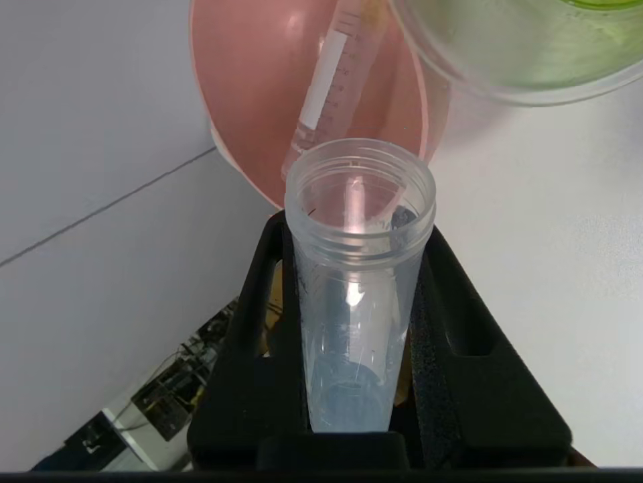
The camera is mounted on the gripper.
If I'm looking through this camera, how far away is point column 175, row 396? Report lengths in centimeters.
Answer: 214.4 centimeters.
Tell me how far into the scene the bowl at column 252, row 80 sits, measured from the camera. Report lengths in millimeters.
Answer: 266 millimeters.
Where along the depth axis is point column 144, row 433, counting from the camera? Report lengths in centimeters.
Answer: 202.6 centimeters.
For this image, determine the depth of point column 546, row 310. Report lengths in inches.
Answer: 11.0 inches.
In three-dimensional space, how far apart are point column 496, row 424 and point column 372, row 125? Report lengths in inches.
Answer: 8.6 inches.
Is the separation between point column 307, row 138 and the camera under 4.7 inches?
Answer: No.
